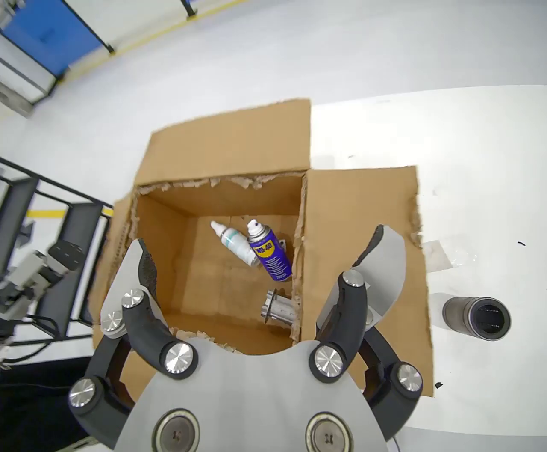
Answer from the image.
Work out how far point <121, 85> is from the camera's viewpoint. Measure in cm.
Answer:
225 centimetres
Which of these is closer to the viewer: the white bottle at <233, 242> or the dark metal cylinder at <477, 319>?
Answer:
the dark metal cylinder
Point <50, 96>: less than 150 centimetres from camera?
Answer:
no
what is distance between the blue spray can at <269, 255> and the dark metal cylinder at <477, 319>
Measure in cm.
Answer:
28 centimetres
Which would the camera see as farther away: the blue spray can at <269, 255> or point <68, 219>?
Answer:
point <68, 219>
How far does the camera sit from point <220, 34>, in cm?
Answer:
195 centimetres
